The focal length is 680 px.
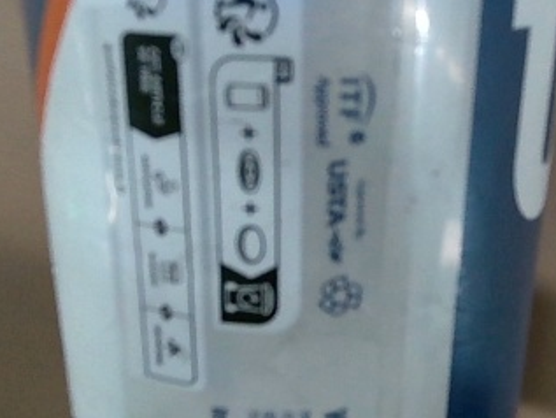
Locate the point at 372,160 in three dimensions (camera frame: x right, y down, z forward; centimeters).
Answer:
(1.0, -0.5, 7.3)

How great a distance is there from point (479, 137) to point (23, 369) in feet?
0.554

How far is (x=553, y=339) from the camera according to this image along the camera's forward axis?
0.154 m

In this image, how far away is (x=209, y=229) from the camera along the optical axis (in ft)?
0.250

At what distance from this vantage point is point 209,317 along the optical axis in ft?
0.262

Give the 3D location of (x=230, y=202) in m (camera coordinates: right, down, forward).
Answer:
(-0.005, -0.001, 0.075)

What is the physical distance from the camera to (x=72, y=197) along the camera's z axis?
3.29 inches

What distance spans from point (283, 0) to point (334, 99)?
0.036ft

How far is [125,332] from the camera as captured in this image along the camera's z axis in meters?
0.085

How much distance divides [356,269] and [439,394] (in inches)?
0.90

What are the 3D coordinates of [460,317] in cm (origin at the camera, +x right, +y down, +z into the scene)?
(2.3, 1.4, 8.4)

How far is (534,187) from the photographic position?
86 mm

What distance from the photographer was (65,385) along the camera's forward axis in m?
0.204

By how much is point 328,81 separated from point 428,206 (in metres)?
0.019

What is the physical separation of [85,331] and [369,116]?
0.151ft

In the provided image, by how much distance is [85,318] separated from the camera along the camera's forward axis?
0.089 metres

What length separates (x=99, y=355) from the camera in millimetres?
89
